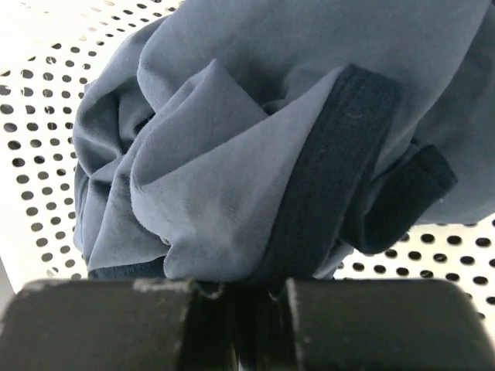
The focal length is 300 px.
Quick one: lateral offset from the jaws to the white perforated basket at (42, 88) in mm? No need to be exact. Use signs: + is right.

-139

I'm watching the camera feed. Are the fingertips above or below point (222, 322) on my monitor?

above

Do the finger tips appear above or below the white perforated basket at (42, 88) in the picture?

below

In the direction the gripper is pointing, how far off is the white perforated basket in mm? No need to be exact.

102

